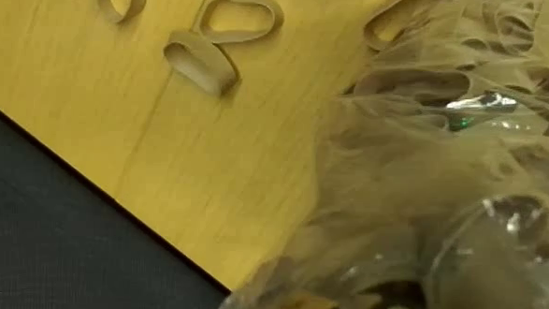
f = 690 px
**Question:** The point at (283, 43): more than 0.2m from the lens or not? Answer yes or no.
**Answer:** Yes

